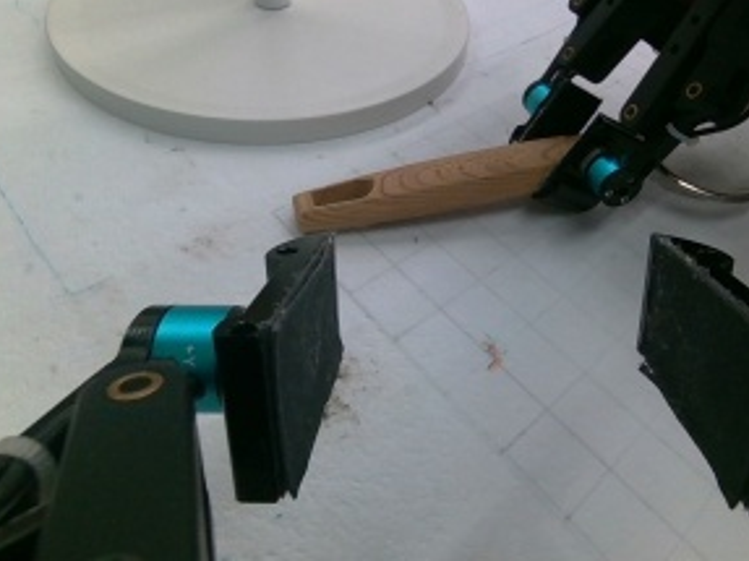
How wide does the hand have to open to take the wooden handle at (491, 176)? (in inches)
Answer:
0.8
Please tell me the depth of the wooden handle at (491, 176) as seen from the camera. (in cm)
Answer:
21.0
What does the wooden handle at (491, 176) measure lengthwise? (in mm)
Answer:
97
